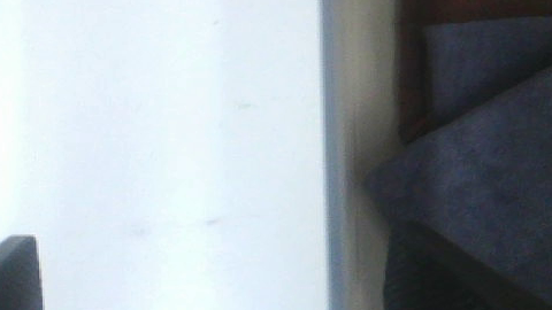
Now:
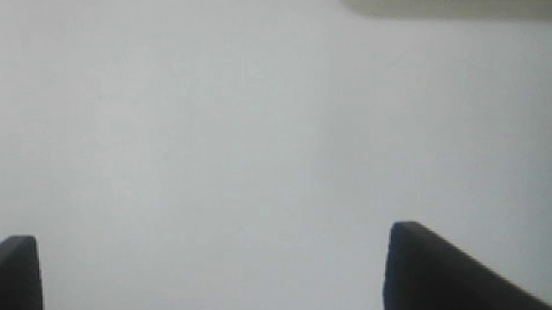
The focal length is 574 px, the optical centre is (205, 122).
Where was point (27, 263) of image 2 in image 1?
on the gripper
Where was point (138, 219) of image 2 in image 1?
out of view
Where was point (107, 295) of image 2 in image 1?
out of view
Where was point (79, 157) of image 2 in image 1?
out of view
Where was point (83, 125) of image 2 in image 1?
out of view
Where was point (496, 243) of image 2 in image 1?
out of view
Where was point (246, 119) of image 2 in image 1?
out of view
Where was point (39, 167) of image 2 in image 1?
out of view
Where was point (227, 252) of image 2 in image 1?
out of view
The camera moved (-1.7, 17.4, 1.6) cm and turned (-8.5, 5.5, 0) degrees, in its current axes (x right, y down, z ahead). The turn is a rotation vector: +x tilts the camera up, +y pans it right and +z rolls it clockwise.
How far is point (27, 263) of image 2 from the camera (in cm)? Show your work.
Match in image 1: it moves with the camera, so can't triangulate
Depth by eye ≈ 11.1 cm
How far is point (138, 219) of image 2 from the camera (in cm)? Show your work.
Match in image 1: out of view, so can't triangulate
Depth by eye ≈ 39.8 cm
